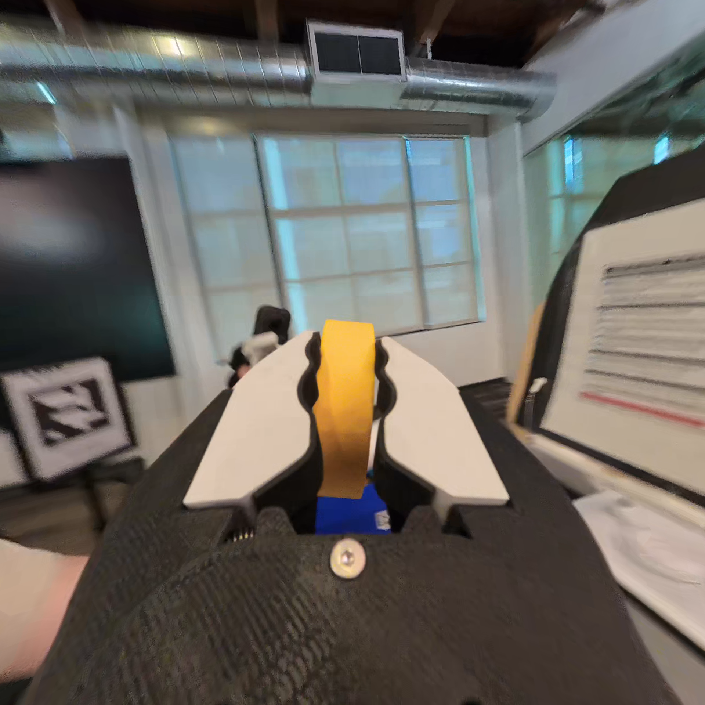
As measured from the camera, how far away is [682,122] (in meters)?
3.768

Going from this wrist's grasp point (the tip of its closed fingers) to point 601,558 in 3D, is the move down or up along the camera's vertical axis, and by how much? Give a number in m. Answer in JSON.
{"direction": "down", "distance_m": 0.044}

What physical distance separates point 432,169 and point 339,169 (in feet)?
3.404

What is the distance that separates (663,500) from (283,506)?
39.1 cm

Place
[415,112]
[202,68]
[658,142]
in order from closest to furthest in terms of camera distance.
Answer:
[202,68], [415,112], [658,142]

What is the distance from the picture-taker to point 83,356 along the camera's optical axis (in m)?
0.812

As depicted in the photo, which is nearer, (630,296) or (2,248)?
(630,296)

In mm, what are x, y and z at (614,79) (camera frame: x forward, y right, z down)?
(2162, 1915, -1993)

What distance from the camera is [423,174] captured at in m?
3.195

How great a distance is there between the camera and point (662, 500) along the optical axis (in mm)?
281

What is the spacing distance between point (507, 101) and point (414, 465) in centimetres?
355.3

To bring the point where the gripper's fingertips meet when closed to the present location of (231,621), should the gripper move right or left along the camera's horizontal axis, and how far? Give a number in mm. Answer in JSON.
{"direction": "left", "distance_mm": 16}

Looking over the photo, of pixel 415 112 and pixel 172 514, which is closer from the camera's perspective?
pixel 172 514

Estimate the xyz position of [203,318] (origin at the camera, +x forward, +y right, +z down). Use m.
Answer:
(2.736, -1.381, -0.314)

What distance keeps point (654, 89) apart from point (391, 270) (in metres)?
2.728

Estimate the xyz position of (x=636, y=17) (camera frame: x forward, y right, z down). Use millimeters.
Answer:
(1993, 1914, -2260)

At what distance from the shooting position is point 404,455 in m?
0.072

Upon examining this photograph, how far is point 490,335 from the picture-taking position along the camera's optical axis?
3497 millimetres

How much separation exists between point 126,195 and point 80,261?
338 mm

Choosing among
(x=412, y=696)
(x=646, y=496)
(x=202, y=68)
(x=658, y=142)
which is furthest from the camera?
(x=658, y=142)

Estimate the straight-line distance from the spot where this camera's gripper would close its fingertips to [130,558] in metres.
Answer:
0.109

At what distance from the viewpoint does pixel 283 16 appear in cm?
229.0

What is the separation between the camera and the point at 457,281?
341.8cm

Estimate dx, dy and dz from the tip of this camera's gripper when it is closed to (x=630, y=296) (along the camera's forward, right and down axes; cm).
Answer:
(20.3, 32.8, -5.9)

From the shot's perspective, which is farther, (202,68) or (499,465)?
(202,68)

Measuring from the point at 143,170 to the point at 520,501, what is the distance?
3188 millimetres

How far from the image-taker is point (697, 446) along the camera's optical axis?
10.83 inches
